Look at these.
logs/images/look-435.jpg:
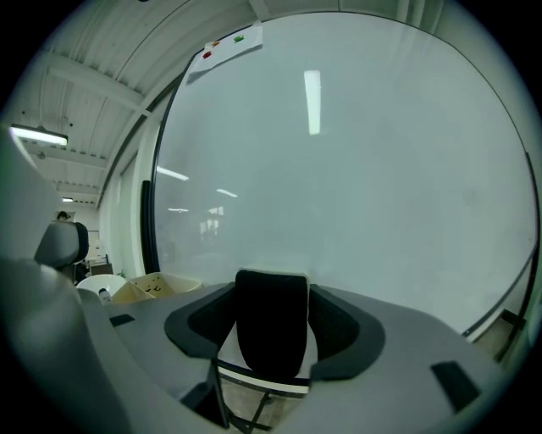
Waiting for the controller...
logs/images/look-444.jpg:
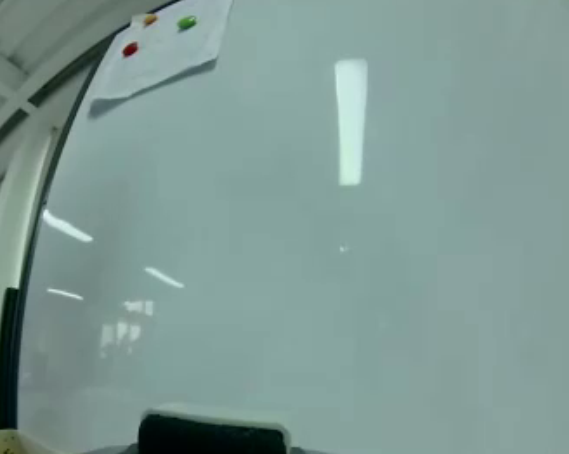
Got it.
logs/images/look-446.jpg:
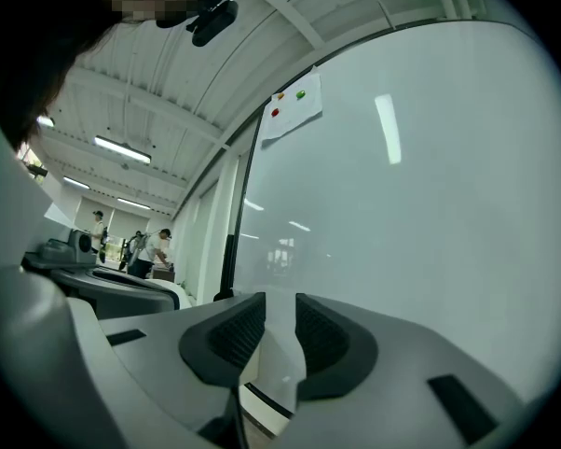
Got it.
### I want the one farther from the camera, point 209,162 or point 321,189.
point 209,162

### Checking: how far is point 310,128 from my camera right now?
0.253 metres

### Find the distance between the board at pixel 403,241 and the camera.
0.114 metres

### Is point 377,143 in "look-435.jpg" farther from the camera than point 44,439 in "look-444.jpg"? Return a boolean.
false

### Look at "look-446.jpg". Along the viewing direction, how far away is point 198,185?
2.821 metres

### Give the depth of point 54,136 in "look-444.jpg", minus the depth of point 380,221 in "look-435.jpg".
1.366 metres

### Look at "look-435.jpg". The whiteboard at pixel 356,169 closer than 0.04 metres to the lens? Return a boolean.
false

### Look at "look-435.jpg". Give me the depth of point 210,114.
0.142 metres

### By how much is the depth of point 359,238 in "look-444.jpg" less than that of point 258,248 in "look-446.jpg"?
0.103 metres

